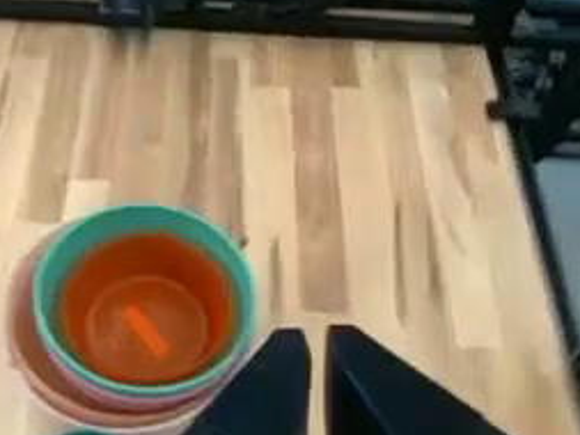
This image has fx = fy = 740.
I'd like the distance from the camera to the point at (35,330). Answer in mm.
Depth: 495 mm.
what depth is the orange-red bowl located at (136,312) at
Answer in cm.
The camera is 55.8 cm from the orange-red bowl located at (136,312).
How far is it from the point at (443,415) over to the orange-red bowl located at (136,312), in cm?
They're about 50.1 cm apart.
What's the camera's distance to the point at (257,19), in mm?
Maybe 868 mm.
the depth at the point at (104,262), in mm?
549 mm.
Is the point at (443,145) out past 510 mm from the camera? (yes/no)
yes
